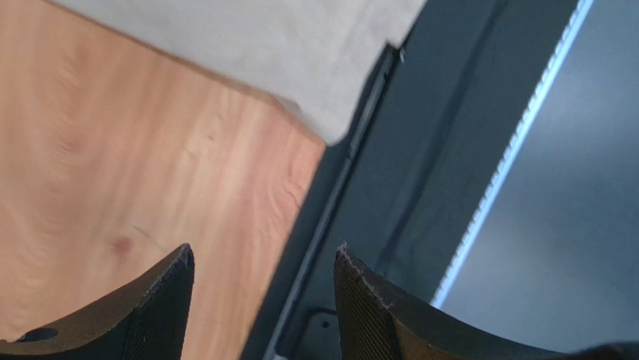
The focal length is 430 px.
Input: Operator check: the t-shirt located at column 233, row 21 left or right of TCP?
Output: Left
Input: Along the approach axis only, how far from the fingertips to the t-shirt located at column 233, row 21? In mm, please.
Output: Approx. 182 millimeters
